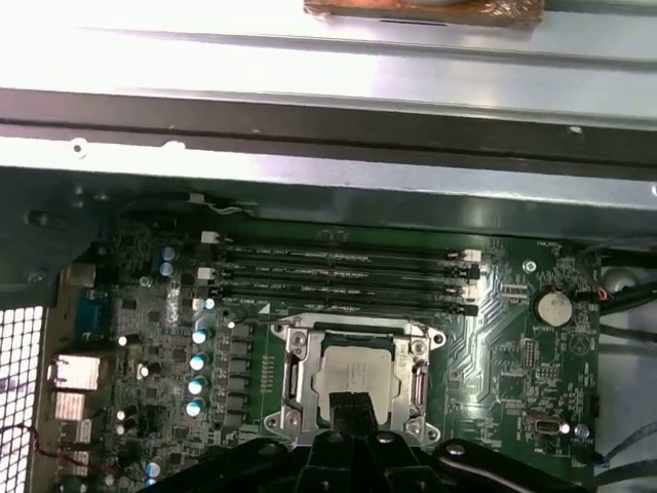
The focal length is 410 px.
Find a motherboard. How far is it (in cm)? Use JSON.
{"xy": [224, 324], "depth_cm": 24.1}
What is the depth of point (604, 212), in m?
0.101
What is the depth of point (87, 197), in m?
0.186
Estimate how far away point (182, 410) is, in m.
0.238
